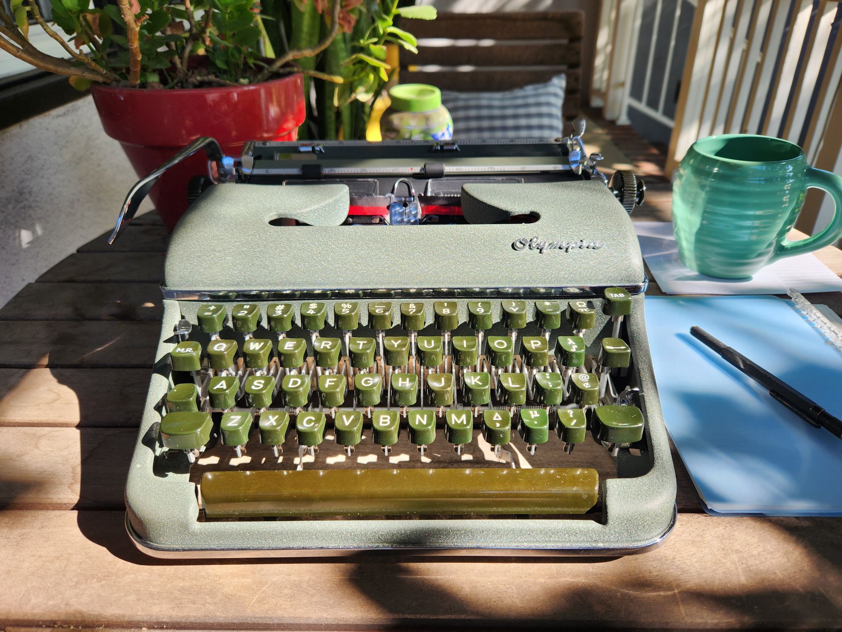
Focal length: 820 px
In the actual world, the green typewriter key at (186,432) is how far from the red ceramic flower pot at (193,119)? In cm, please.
30.4 centimeters
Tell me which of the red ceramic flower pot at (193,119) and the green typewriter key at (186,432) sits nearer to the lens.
the green typewriter key
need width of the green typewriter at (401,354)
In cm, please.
31.2 centimeters
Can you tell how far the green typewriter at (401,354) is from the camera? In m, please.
0.503 meters
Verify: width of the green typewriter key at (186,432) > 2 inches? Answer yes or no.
no
